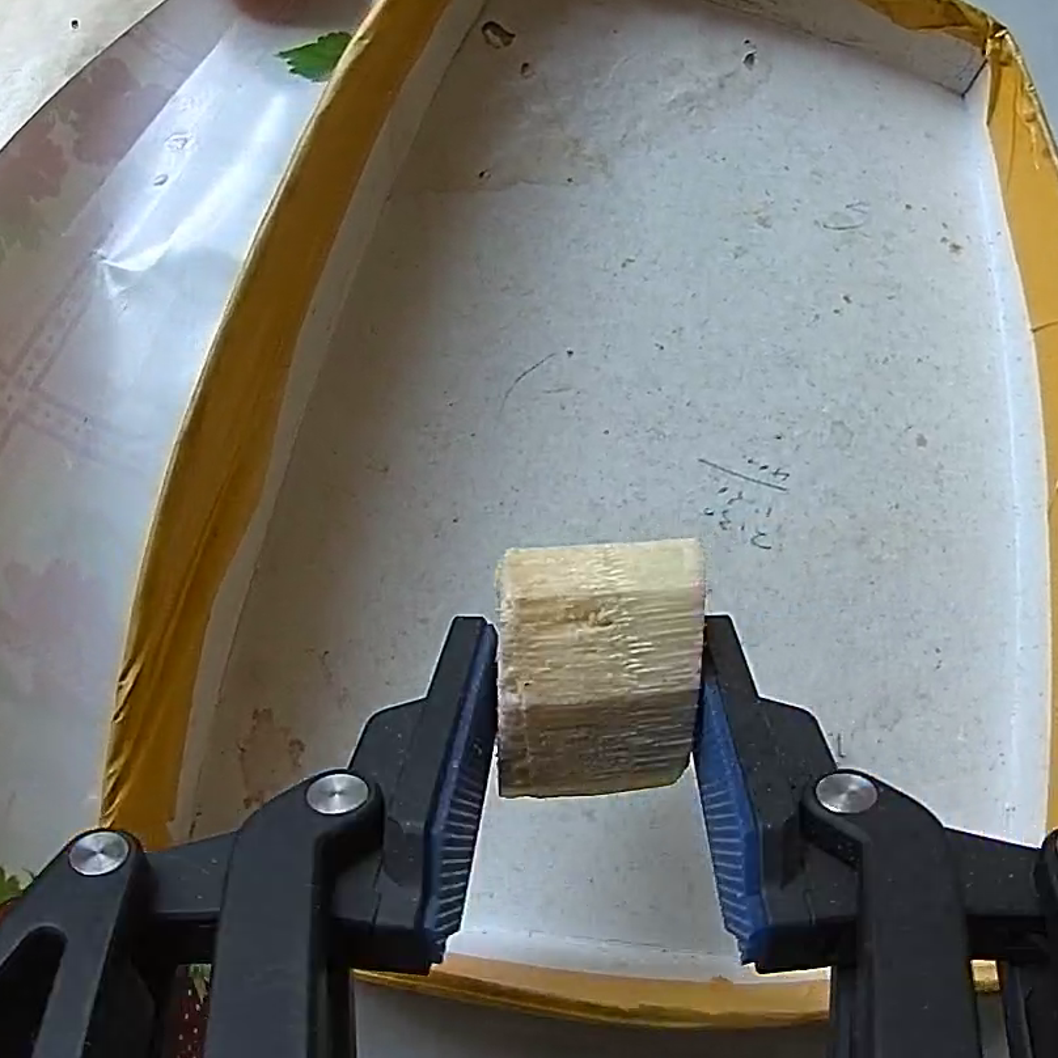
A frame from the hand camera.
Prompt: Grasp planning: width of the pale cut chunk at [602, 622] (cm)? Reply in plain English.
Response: A grasp on the pale cut chunk at [602, 622] requires a jaw opening of about 2.7 cm.

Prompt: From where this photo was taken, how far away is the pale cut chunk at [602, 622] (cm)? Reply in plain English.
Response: Looking through the camera, the pale cut chunk at [602, 622] is about 10.4 cm away.

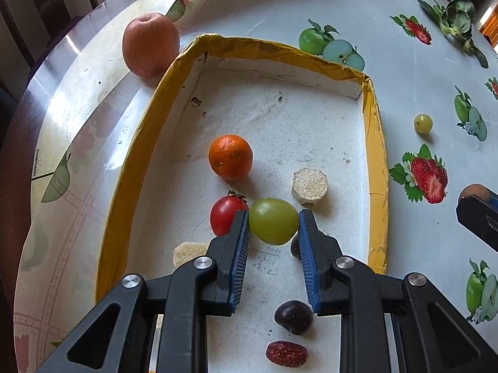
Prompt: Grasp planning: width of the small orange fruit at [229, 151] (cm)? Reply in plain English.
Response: A grasp on the small orange fruit at [229, 151] requires a jaw opening of about 3.4 cm.

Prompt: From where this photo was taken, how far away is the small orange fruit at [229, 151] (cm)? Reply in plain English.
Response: Looking through the camera, the small orange fruit at [229, 151] is about 17.6 cm away.

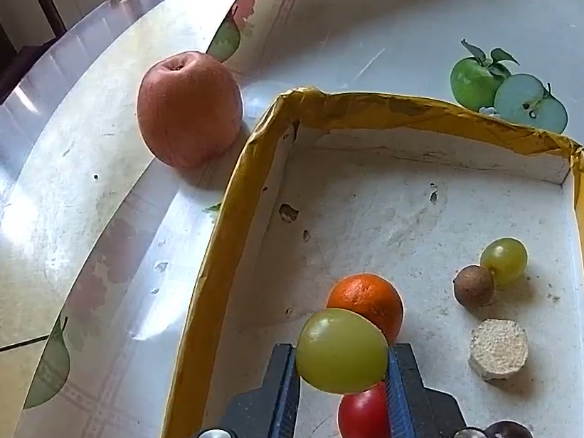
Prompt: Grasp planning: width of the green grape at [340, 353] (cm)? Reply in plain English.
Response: A grasp on the green grape at [340, 353] requires a jaw opening of about 2.4 cm.

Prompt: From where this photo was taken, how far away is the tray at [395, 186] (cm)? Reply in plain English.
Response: Looking through the camera, the tray at [395, 186] is about 25.7 cm away.

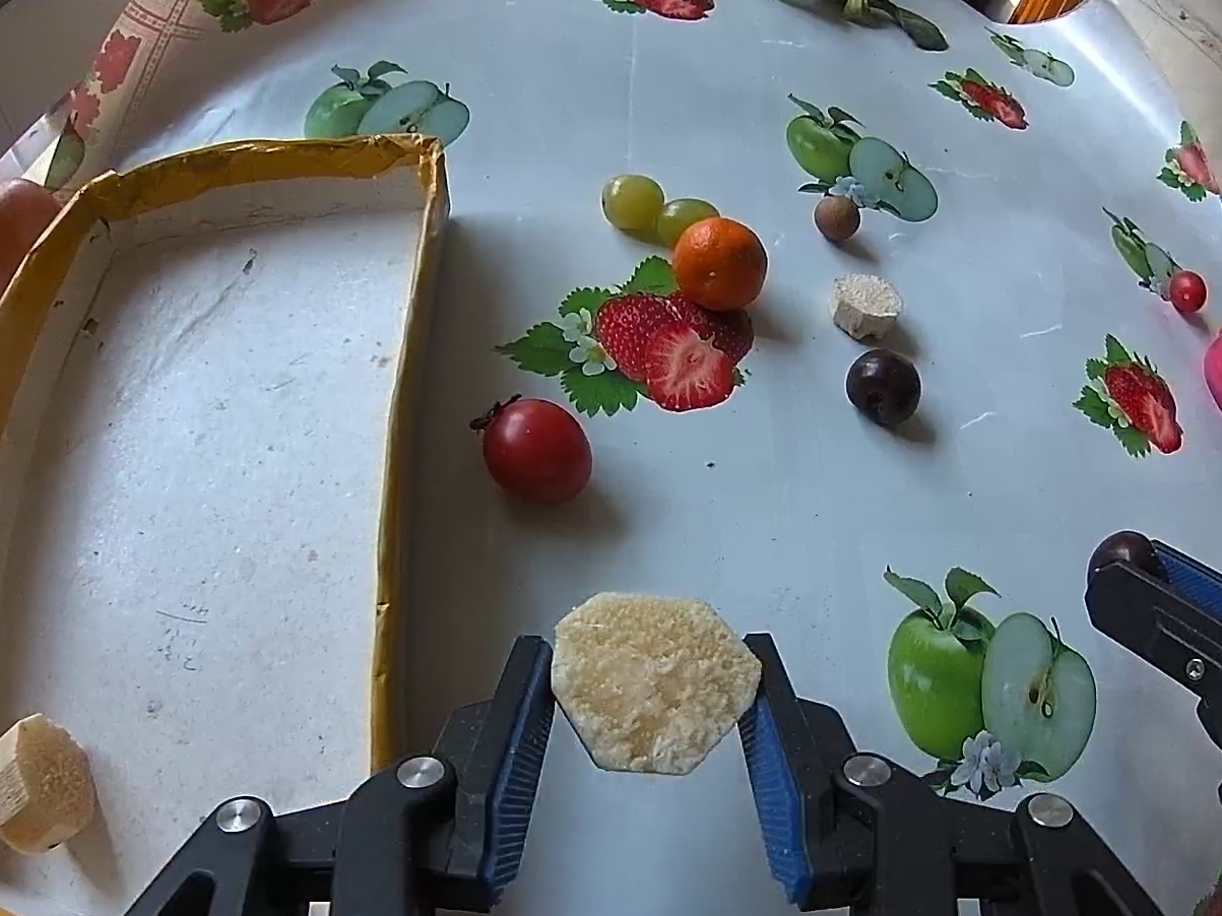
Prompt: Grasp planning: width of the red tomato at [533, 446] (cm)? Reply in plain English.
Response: A grasp on the red tomato at [533, 446] requires a jaw opening of about 2.9 cm.

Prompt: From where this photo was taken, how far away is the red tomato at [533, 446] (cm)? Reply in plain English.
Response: Looking through the camera, the red tomato at [533, 446] is about 17.6 cm away.

